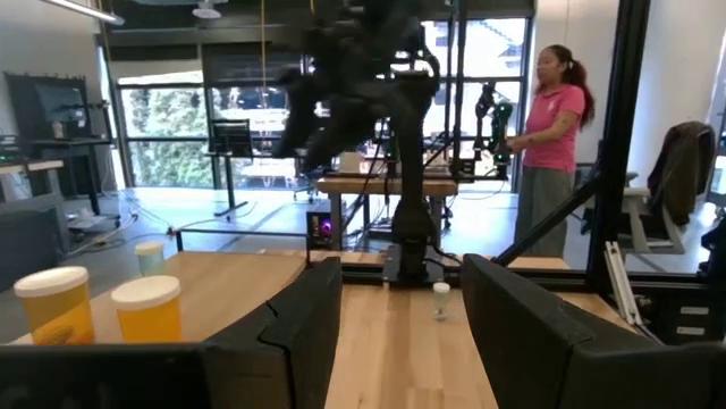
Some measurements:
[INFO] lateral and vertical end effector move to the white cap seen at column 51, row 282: left by 10.3 inches / down by 3.9 inches
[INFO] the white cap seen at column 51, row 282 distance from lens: 11.4 inches
